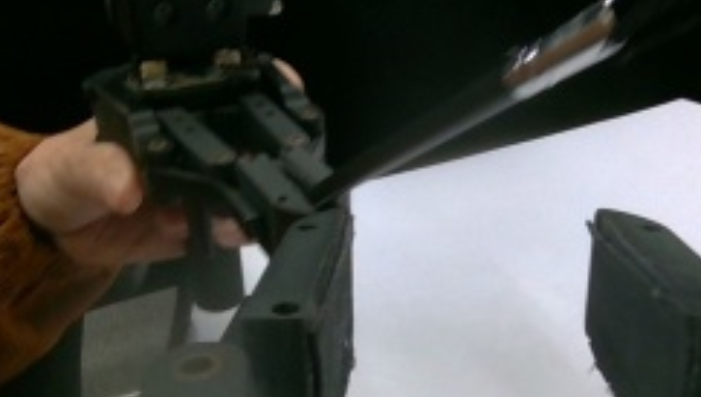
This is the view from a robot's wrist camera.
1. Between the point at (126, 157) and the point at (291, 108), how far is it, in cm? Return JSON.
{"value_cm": 6.0}
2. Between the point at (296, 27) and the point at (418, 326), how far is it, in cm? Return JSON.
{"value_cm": 52.3}
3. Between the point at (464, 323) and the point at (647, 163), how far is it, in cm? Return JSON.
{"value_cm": 24.4}
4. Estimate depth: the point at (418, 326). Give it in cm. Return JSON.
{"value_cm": 36.9}
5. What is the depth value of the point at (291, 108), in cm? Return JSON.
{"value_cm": 23.4}
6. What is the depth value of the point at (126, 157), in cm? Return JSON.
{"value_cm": 23.0}
